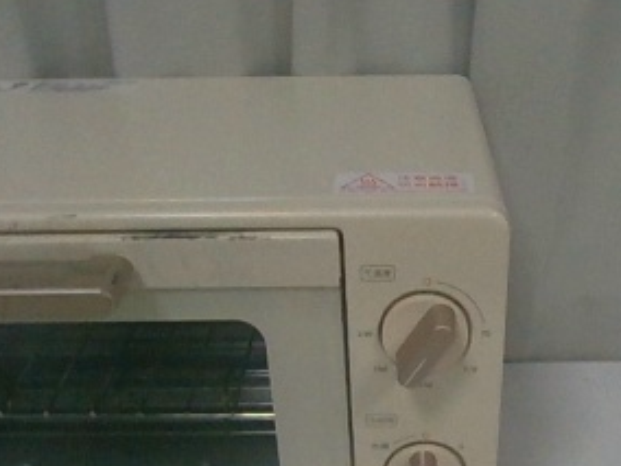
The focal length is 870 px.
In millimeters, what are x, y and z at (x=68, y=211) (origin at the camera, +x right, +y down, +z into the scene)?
(-90, -7, 338)

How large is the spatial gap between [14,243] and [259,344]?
0.334 feet

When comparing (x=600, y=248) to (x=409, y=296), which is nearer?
(x=409, y=296)

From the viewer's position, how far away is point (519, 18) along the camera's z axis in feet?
1.558

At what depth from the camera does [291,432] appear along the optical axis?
371 millimetres

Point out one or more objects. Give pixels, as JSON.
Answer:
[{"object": "oven", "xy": [106, 152]}]

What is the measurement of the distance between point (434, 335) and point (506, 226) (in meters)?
0.050

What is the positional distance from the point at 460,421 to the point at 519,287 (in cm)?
22.4

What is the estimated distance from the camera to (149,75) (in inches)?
20.30

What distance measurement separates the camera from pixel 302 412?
1.202 ft

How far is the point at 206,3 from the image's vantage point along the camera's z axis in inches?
19.37

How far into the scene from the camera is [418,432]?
0.363 meters

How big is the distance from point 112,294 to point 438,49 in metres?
0.266

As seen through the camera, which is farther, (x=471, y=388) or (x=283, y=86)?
(x=283, y=86)

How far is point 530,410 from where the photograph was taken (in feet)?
1.792

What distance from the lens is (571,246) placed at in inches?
21.50

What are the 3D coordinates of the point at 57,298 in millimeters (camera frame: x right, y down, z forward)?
(-89, 24, 316)
